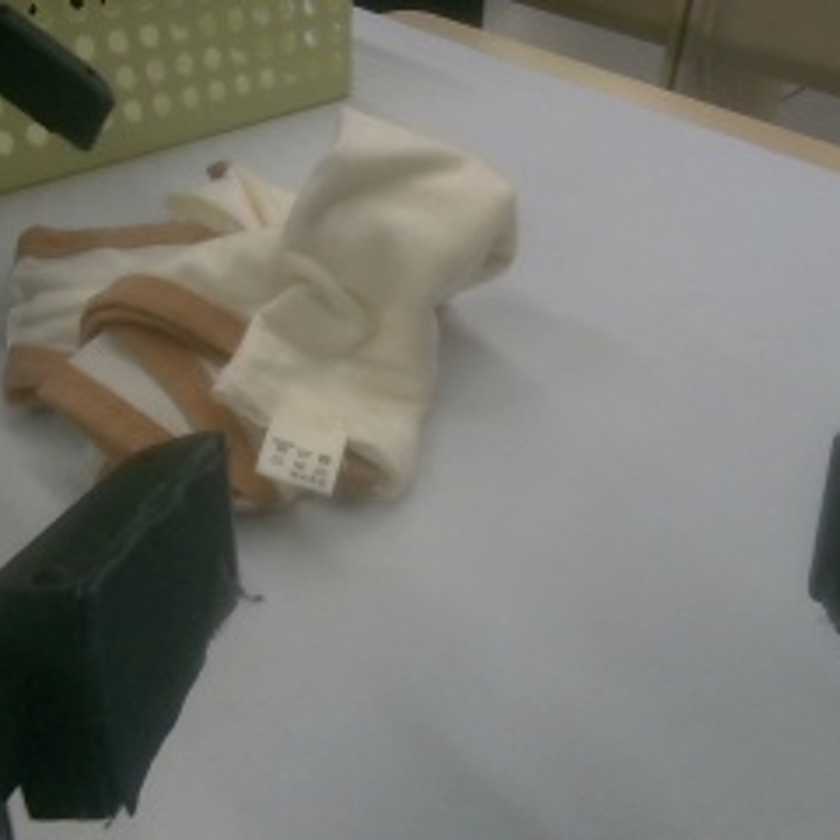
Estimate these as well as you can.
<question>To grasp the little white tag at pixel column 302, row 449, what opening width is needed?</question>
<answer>Measured across, the little white tag at pixel column 302, row 449 comes to 0.020 meters.</answer>
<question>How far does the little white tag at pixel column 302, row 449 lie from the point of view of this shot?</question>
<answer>From the lens, the little white tag at pixel column 302, row 449 is about 0.196 meters away.</answer>
